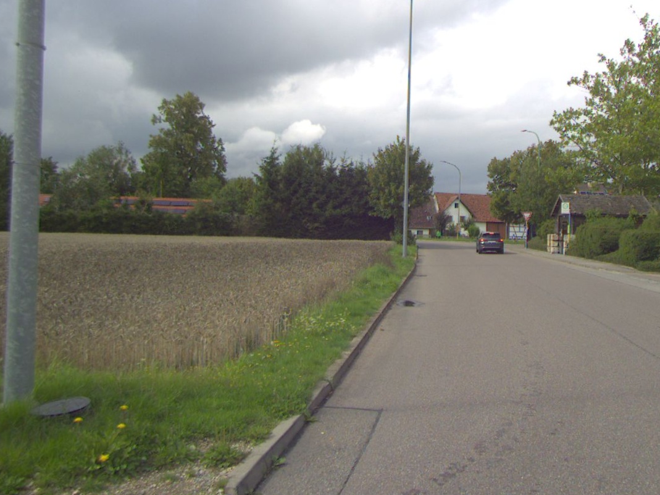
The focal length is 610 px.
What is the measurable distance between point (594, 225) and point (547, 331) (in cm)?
2297

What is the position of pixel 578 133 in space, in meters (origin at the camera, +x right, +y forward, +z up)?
(18.28, 43.16, 8.06)

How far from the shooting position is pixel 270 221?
190 feet

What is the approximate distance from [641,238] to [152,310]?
21.6 meters

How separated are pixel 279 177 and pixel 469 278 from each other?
4088 cm

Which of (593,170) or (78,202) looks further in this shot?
(78,202)

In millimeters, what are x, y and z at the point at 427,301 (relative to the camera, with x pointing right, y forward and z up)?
(2073, 12718, -1087)

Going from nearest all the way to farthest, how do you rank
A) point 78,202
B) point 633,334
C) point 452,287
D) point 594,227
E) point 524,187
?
point 633,334 → point 452,287 → point 594,227 → point 524,187 → point 78,202

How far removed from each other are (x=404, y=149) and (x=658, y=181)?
2102cm

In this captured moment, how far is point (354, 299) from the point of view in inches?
461

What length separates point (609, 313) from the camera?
35.9 feet

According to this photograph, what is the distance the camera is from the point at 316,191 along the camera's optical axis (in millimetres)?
57792

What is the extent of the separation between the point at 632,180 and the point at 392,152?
21267 mm

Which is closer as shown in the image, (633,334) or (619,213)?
(633,334)

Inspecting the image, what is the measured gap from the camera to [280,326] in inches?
381

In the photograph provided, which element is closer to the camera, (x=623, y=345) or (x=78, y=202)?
(x=623, y=345)

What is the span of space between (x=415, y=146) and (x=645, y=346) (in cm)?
4932

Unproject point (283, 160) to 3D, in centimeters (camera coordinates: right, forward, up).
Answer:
(-435, 5830, 805)

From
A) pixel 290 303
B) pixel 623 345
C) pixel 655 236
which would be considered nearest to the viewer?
pixel 623 345

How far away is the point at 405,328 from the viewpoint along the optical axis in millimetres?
9209

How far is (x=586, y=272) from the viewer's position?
21.8 meters

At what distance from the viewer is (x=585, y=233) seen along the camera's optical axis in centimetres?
3119

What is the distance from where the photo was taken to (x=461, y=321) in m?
10.1
